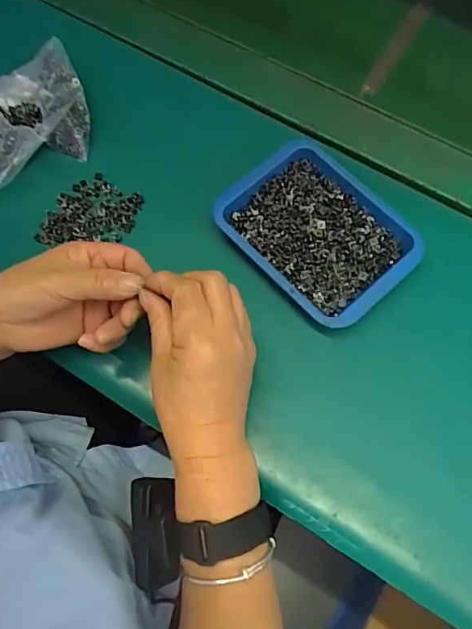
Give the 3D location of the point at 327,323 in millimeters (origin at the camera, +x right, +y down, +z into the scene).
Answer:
(72, 8, 394)

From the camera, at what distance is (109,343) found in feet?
1.170

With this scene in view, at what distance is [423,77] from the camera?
52.7cm

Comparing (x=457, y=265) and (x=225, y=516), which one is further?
(x=457, y=265)

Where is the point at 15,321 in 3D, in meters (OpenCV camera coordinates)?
(-0.154, 0.005, 0.349)

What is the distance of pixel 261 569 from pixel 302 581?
79.8 cm

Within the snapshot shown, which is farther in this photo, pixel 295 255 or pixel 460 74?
pixel 460 74

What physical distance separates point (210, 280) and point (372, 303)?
0.497 ft

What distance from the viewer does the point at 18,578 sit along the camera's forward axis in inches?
9.81

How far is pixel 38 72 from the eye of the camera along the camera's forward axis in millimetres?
475

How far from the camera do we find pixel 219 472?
0.304 metres

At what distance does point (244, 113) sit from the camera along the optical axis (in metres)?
0.502

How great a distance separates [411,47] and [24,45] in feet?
1.318

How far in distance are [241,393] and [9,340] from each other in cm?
17.4

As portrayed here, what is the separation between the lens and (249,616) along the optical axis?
294 mm

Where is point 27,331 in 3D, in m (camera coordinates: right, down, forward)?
(-0.149, 0.012, 0.356)

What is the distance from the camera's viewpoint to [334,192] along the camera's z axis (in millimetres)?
443

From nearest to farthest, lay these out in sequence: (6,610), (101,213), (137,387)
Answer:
1. (6,610)
2. (137,387)
3. (101,213)

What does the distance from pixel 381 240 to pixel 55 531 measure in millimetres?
334

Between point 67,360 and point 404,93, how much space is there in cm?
43.3

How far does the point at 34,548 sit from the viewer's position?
275 mm

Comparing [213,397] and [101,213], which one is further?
[101,213]

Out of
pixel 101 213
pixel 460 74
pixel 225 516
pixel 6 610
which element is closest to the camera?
pixel 6 610
